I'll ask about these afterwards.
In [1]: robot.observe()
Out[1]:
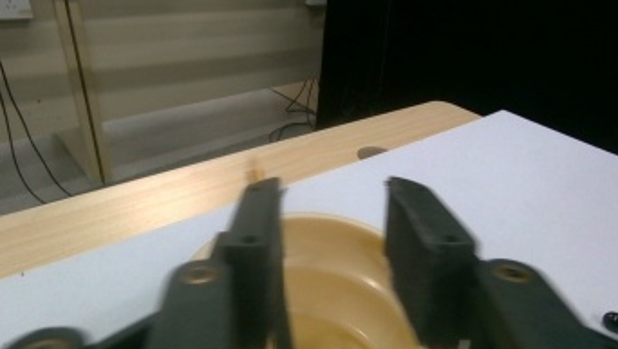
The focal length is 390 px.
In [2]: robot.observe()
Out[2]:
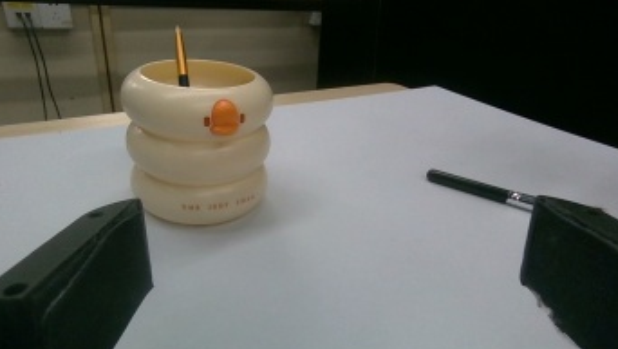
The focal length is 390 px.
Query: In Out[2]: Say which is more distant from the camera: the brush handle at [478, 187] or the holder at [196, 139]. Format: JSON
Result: {"answer": "brush handle"}
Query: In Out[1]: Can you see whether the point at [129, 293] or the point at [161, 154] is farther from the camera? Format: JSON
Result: {"answer": "point at [161, 154]"}
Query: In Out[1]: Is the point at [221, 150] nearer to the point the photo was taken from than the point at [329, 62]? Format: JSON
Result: {"answer": false}
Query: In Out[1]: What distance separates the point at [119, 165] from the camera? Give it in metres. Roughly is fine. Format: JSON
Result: {"answer_m": 1.5}
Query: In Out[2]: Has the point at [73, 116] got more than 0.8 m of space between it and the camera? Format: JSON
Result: {"answer": true}
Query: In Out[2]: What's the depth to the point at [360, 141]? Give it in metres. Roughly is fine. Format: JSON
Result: {"answer_m": 0.5}
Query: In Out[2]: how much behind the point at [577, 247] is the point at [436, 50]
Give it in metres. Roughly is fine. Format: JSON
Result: {"answer_m": 1.2}
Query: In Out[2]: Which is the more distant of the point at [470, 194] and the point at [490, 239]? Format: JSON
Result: {"answer": "point at [470, 194]"}
